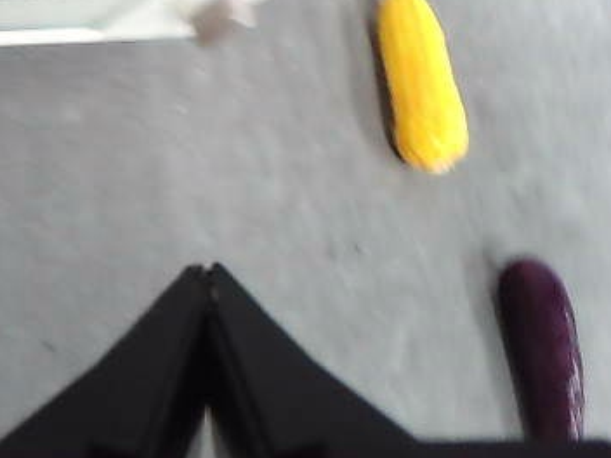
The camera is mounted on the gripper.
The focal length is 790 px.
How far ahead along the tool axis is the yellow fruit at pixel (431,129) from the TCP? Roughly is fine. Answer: ~36 centimetres.
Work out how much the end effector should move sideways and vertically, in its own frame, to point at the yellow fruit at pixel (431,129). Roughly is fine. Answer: Right: 14 centimetres; down: 10 centimetres.
